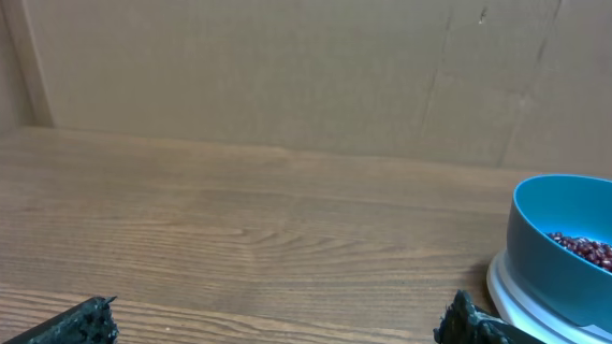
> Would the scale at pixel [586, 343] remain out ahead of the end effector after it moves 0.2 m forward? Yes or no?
no
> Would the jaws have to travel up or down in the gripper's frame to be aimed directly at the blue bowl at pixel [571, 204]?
down
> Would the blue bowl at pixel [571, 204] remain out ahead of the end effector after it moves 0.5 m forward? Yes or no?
no
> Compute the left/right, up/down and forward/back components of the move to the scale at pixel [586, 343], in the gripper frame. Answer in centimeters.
right by 22 cm, down by 14 cm, forward by 11 cm
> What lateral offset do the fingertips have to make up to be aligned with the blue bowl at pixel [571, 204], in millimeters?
right by 279 mm
